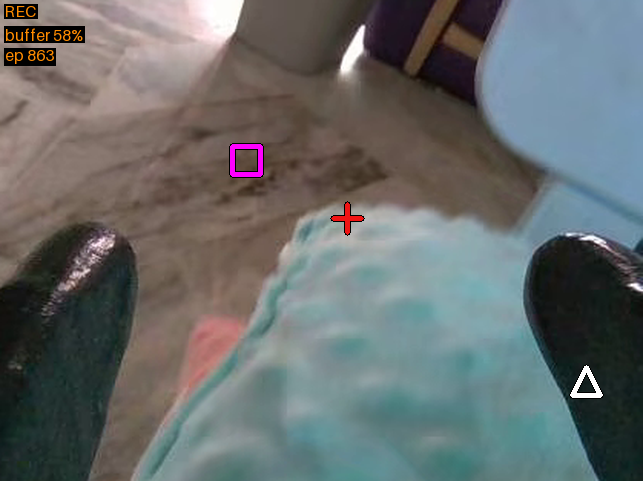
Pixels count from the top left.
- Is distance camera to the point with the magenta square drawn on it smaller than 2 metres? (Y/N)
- Y.
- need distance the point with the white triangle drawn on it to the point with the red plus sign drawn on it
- The direct distance between the point with the white triangle drawn on it and the point with the red plus sign drawn on it works out to 0.140 metres.
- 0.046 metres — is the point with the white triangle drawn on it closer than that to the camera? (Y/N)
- N.
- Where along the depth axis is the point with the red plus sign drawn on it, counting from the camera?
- The point with the red plus sign drawn on it is at a depth of 0.223 metres.
